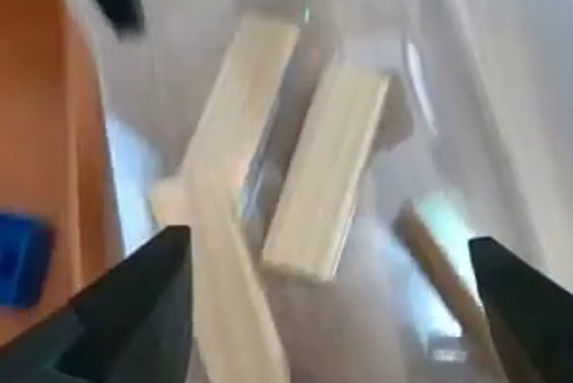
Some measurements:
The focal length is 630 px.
What's the physical length of the pale tan wooden block seen at 302,247 (millimetres)? Just the number.
Answer: 75
Tell me the distance from the viewpoint to the pale tan wooden block seen at 302,247. Give it in millimetres. Just the number.
Answer: 207
Tell me how wide the pale tan wooden block seen at 302,247 is. Give it in millimetres. Just the number.
Answer: 23
